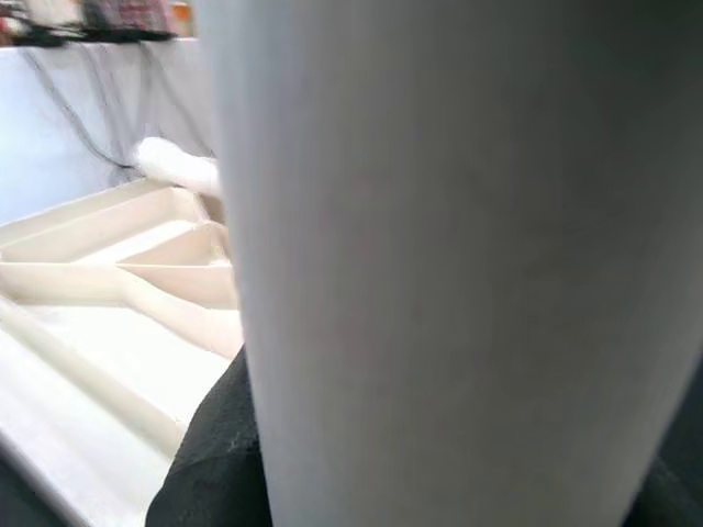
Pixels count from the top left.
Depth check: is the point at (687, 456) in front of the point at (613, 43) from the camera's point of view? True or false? False.
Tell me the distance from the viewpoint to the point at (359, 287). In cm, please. 4.7
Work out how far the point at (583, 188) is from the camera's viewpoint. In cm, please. 4.0
